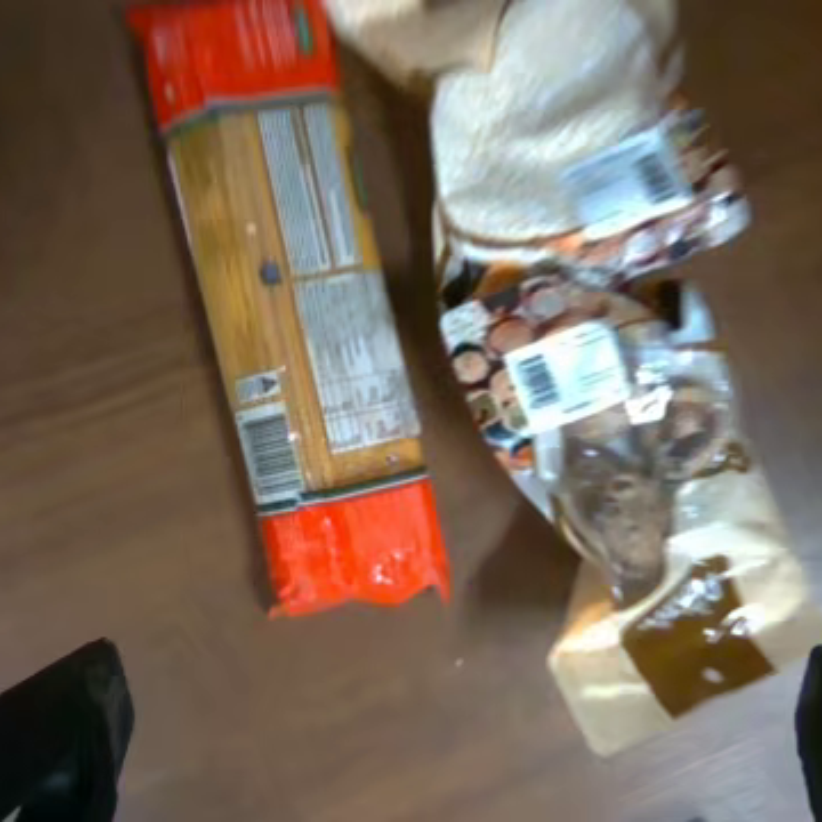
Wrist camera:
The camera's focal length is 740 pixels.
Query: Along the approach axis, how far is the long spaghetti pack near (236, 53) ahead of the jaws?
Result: 29.4 centimetres
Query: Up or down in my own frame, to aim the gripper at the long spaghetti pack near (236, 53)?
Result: up
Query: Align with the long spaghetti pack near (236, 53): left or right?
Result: left
